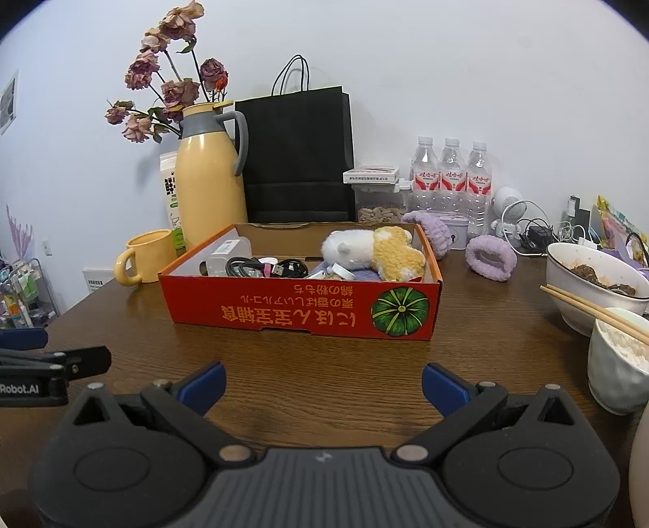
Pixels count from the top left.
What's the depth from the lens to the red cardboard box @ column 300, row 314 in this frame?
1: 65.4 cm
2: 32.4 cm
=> 2
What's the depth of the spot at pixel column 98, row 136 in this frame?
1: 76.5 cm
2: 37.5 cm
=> 1
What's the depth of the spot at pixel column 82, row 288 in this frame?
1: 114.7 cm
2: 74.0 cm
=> 1
